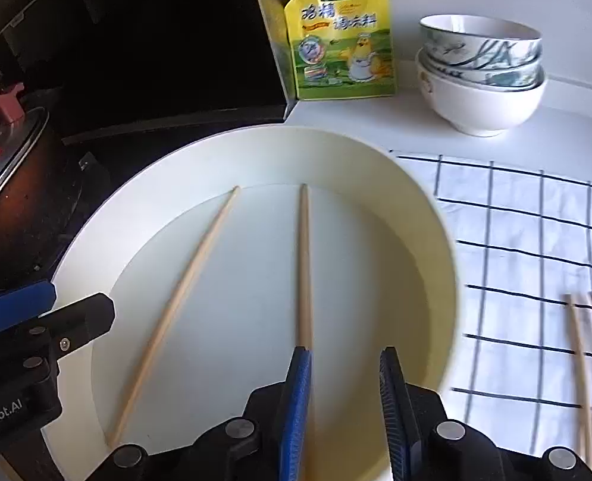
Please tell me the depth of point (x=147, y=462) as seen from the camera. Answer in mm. approximately 64 millimetres
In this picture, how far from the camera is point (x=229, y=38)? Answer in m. approximately 0.37 metres
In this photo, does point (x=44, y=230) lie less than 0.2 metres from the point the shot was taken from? nope
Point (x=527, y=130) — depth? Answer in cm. approximately 34 centimetres
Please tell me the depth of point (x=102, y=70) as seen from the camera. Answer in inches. approximately 18 inches
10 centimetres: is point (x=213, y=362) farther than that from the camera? yep
